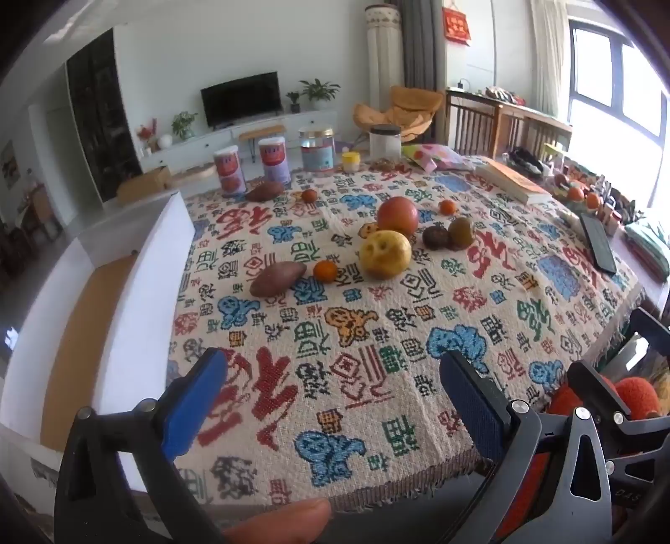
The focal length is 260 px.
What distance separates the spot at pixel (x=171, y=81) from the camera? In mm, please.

About 1795 mm.

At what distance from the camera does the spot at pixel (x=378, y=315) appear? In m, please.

I'd say 0.297 m.

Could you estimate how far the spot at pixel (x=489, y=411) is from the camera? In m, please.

That's 0.064 m.

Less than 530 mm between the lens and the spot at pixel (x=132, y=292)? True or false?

true

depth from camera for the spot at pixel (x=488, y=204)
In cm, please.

That's 48.4 cm.

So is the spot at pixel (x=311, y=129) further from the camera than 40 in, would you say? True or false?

false

